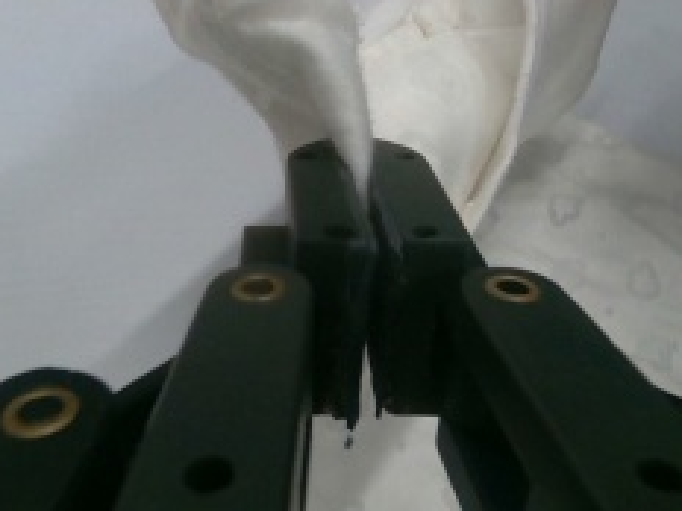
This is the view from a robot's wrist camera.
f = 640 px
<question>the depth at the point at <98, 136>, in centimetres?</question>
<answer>~23.4 centimetres</answer>
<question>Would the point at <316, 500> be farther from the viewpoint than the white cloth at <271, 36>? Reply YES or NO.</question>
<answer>YES</answer>
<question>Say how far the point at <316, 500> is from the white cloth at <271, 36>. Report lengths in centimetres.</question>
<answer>~12.0 centimetres</answer>
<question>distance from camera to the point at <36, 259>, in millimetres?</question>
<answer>~200 millimetres</answer>
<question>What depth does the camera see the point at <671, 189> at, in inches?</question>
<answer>~10.9 inches</answer>
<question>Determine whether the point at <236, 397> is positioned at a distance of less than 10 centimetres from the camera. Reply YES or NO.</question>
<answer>YES</answer>
